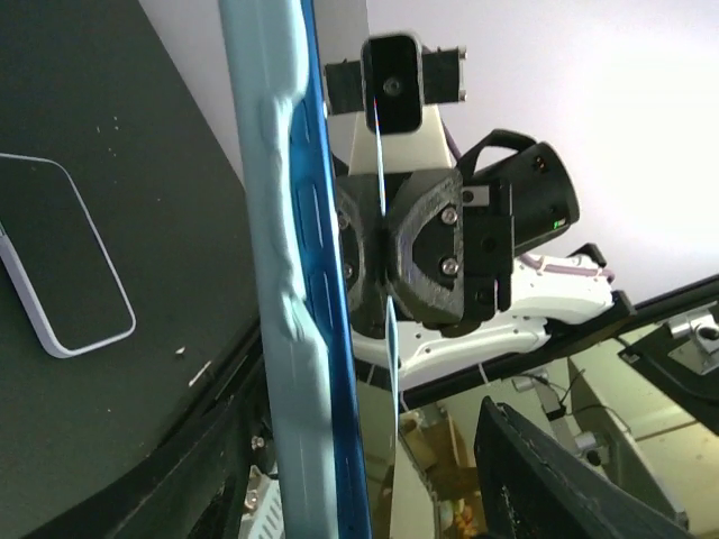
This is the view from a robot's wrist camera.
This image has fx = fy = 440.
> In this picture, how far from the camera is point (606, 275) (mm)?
464 millimetres, roughly.
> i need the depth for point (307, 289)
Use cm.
That's 7 centimetres.
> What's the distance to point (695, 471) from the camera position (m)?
Somewhere near 2.53 metres.
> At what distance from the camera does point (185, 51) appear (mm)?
I'd say 702 millimetres.
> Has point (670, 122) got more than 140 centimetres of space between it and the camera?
nope
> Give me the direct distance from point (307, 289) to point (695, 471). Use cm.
My estimate is 334 centimetres.
